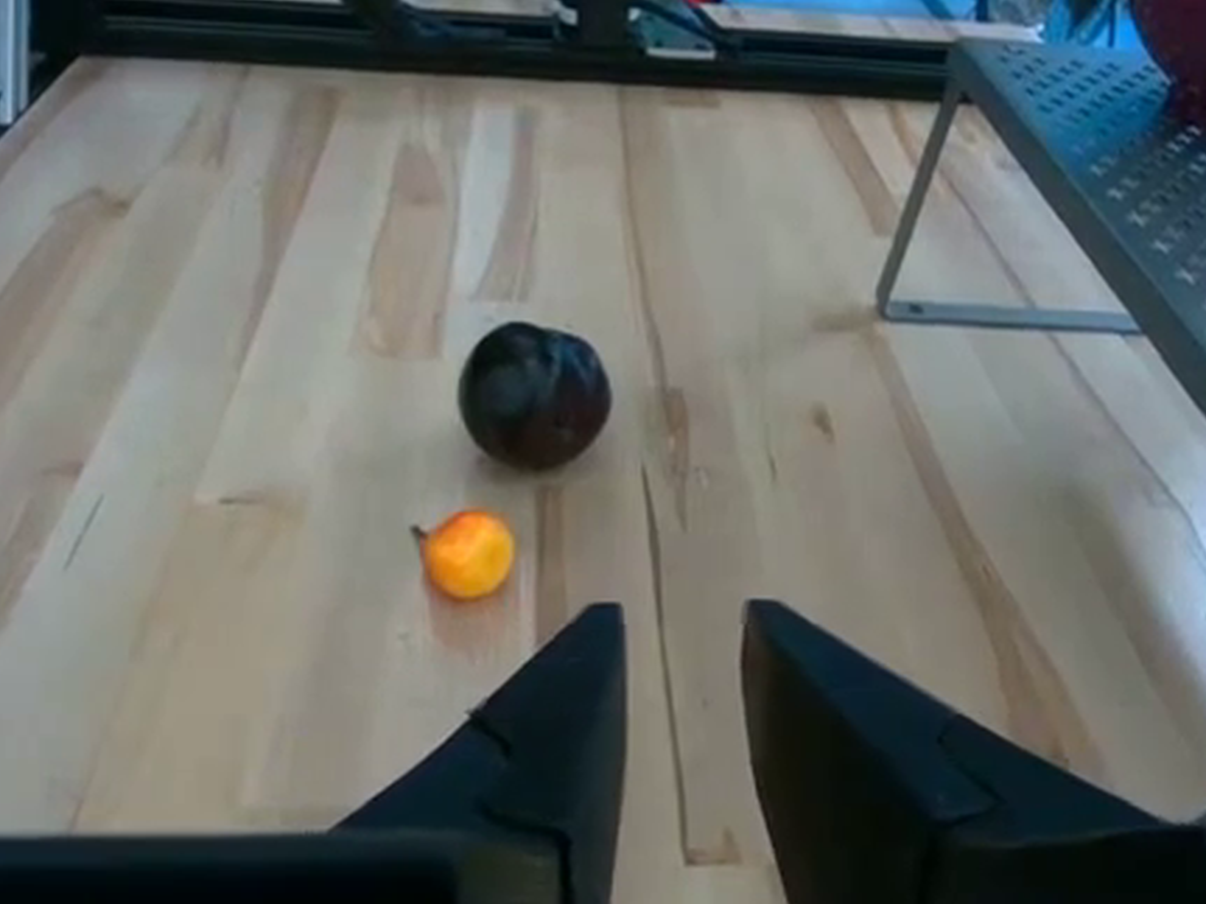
A slot cut to match the width of the dark ball is used for the small orange fruit at column 468, row 547. Is the slot too wide or too narrow for it?
too wide
Scanning this photo from bottom to top, which do you reach first, the small orange fruit at column 468, row 547 or the dark ball?
the small orange fruit
From a fixed spot the same distance from both, which of the small orange fruit at column 468, row 547 or the dark ball would need more zoom to fill the frame?
the small orange fruit
